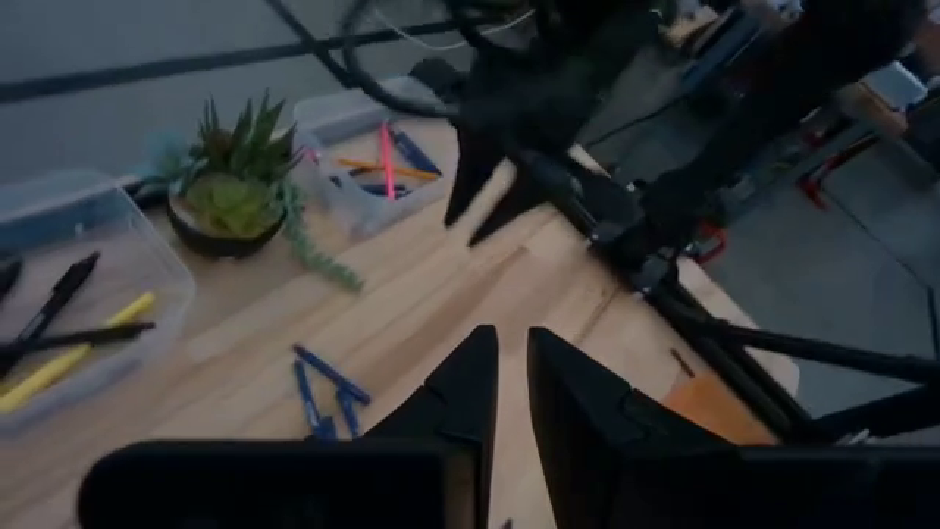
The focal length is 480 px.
- Which side of the gripper, from the camera's view, would an incorrect description put the potted plant on, left or right?
[A] left [B] right
- [B] right
- Suppose the potted plant stays put and the gripper edges left from the camera's view. Does the gap between them shrink?
[A] yes [B] no
- [A] yes
